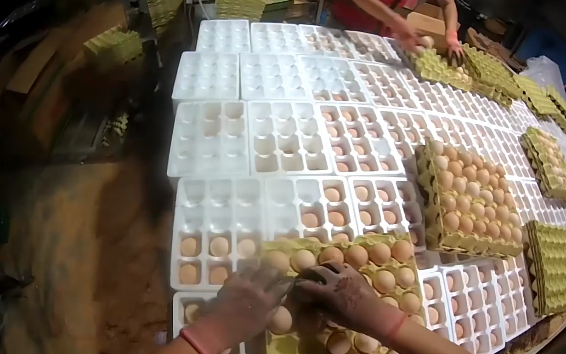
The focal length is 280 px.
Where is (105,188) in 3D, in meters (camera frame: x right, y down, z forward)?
(-1.092, 0.050, 1.497)

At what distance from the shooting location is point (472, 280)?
544mm

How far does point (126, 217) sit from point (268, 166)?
3.871 feet

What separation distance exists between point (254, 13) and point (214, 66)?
0.515 m

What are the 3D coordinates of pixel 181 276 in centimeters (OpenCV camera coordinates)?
(-19.7, 18.9, 49.5)

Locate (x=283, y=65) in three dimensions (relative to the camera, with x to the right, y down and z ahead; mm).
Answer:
(4, -361, 860)

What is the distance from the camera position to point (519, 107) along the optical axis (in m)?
1.071

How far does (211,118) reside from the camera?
2.311 ft

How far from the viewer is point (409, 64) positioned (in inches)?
38.69

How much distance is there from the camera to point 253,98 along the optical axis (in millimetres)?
754

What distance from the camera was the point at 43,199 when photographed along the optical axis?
1.401 metres

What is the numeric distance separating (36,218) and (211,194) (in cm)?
162.5

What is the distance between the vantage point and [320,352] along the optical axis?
39.7 cm

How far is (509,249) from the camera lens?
51.5 cm

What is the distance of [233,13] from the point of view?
3.658 feet

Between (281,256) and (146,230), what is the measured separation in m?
1.207

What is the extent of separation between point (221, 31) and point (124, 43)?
82.8 centimetres

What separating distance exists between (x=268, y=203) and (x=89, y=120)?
165.8cm
